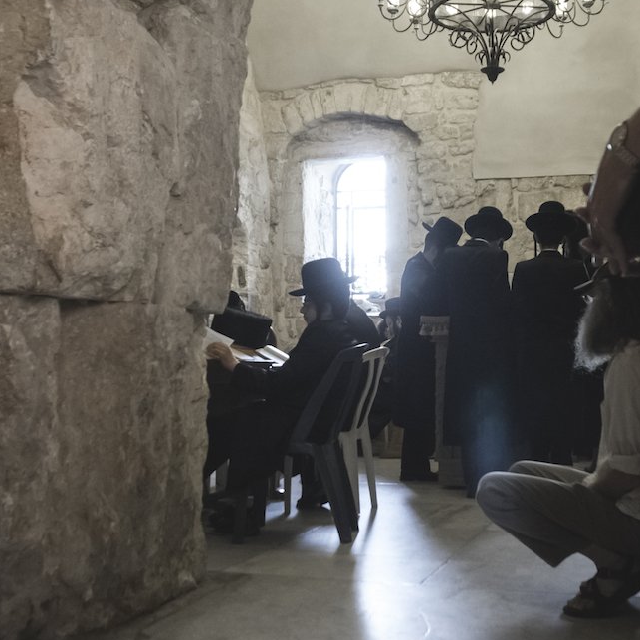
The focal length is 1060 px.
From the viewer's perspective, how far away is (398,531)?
14.8ft

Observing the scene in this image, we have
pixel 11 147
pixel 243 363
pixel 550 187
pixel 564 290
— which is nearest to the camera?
pixel 11 147

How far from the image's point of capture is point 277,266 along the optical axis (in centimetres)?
1014

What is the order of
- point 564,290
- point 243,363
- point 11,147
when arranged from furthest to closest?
point 564,290
point 243,363
point 11,147

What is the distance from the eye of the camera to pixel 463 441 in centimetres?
560

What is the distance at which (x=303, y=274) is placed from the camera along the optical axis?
4726 mm

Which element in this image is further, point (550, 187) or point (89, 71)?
point (550, 187)

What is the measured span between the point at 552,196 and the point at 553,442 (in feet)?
13.6

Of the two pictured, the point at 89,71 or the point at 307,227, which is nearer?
the point at 89,71

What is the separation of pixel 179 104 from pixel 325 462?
1731mm

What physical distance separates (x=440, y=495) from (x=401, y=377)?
76 centimetres

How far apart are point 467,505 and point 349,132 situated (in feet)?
17.8

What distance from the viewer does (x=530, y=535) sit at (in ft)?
10.4

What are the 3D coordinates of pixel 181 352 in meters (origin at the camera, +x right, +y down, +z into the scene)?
(-0.43, 0.10, 3.27)

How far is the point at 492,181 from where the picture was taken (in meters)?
9.45

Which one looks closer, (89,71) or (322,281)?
(89,71)

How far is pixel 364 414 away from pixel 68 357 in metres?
2.33

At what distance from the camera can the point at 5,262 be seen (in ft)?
8.54

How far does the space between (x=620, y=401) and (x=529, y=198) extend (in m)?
6.67

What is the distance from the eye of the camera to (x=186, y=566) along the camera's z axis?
336 cm

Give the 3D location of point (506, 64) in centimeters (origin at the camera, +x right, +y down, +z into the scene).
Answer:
(159, -219, 911)

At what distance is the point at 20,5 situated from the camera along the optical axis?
268 cm

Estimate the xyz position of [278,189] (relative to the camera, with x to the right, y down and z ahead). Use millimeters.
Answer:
(-395, -1232, 10061)
